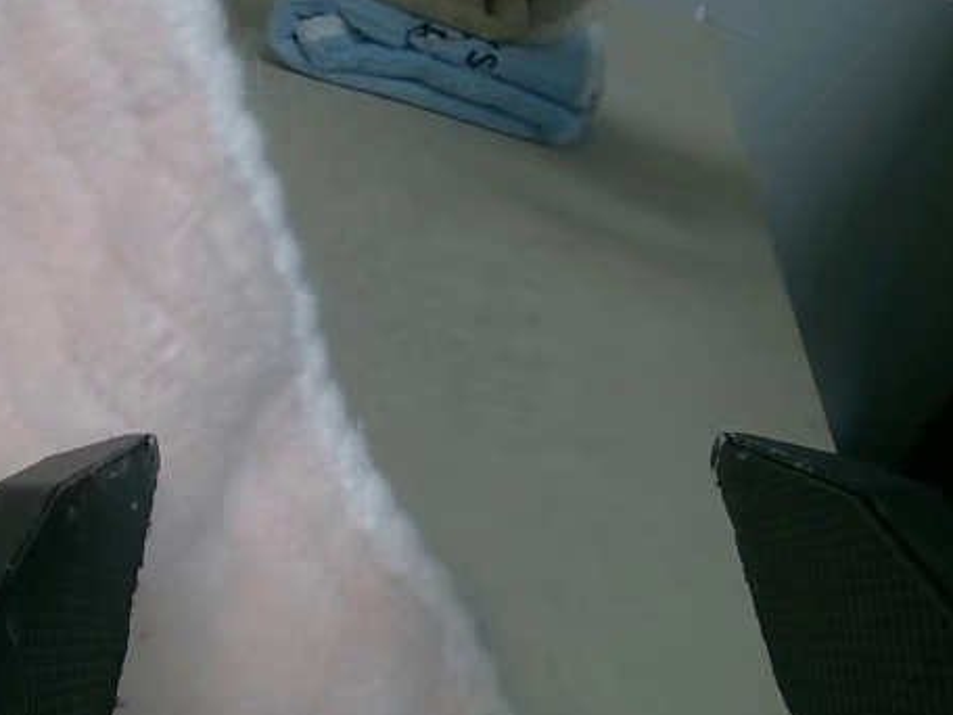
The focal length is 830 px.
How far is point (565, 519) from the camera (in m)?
0.202
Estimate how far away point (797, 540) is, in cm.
8.4
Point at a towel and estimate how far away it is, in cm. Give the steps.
Location: (536, 93)
Edge pixels: (269, 40), (600, 88)
Span in pixels = √((600 - 269)² + (88 - 40)²) = 334 px
Actual span ≈ 15.8 cm
Depth = focal length · actual span / span in pixels = 830 · 15.8 / 334 = 39.3 cm
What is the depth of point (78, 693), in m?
0.076
